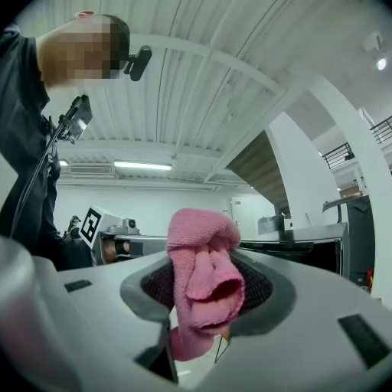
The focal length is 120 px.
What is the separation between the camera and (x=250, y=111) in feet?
4.70

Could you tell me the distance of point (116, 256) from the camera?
173 mm

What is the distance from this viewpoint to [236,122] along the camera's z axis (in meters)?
1.72

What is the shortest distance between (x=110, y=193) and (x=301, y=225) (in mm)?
4349

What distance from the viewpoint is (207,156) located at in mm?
2394

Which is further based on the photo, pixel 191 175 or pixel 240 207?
pixel 240 207

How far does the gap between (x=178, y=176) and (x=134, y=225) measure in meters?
3.39

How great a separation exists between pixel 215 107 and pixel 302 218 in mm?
1966

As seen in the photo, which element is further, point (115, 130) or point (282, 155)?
point (115, 130)

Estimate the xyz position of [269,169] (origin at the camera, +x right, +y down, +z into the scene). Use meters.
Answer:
(1.686, -0.609, 2.303)

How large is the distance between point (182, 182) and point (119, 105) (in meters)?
2.52

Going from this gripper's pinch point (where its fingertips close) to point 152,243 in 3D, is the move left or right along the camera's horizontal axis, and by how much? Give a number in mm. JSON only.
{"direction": "left", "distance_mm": 70}

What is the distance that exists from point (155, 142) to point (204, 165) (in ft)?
4.61

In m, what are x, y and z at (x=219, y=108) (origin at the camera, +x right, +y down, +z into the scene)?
(0.332, -1.333, 1.474)

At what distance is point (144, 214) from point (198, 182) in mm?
1907

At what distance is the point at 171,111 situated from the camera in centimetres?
151.2

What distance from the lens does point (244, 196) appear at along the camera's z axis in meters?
4.41

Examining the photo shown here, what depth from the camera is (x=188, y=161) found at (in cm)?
282.5

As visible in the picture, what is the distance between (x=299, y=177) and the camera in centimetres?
129.4

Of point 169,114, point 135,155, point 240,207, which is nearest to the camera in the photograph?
point 169,114

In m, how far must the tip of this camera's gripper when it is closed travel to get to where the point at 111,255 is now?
0.18

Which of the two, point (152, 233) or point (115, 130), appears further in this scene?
point (152, 233)

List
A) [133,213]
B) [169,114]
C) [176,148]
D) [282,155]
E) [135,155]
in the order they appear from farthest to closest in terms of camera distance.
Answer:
[133,213] > [135,155] > [176,148] > [169,114] > [282,155]

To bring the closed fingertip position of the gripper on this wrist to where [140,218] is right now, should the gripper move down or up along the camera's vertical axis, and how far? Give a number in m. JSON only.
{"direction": "down", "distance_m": 0.595}

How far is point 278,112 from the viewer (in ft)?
3.82

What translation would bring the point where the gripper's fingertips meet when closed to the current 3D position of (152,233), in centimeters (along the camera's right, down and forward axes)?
(-124.2, 100.3, 303.8)

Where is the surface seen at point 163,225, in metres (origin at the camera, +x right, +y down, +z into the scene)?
(-0.957, 0.838, 3.299)
